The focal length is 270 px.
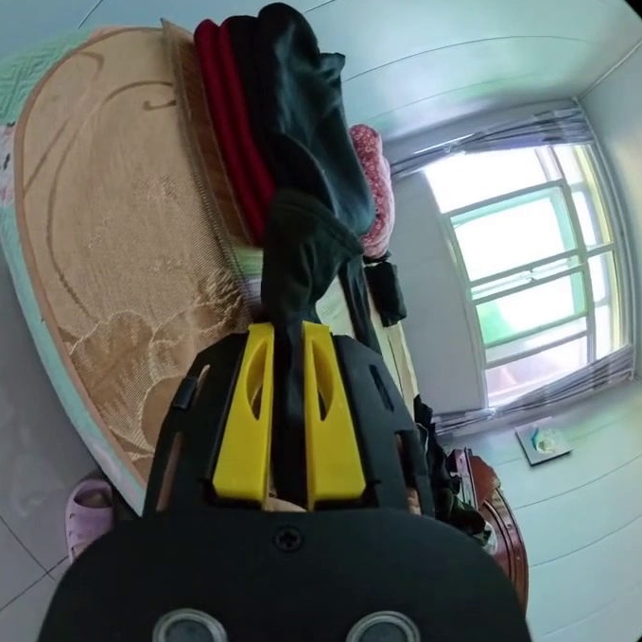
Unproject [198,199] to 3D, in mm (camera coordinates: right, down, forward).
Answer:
(-100, -104, 195)

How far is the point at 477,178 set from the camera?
2318 mm

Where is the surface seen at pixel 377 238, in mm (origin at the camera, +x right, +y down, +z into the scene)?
(151, -214, 678)

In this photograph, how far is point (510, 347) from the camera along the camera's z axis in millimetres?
2540

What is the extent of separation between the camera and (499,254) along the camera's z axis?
95.74 inches

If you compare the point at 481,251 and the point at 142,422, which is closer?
the point at 142,422

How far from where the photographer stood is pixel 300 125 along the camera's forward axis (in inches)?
9.81

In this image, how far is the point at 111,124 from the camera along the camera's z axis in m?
0.15

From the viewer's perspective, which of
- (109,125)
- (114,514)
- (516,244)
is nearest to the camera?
(109,125)

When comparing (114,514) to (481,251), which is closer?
(114,514)

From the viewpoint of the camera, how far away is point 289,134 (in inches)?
9.02

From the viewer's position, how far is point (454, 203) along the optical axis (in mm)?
2480

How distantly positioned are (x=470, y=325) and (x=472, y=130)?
1.99m

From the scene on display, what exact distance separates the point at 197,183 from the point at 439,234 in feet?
9.35

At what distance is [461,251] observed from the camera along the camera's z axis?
2550 mm

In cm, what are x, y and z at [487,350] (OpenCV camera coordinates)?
(182.9, 29.7, 262.0)

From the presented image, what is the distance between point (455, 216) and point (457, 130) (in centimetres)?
89.4

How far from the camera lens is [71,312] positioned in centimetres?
16.3

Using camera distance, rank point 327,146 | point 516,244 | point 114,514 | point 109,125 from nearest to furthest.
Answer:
point 109,125, point 327,146, point 114,514, point 516,244

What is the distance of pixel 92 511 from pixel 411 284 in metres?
2.91

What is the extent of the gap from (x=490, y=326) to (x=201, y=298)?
3.06m

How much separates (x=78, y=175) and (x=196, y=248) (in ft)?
0.44

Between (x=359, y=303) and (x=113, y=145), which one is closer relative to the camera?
(x=113, y=145)
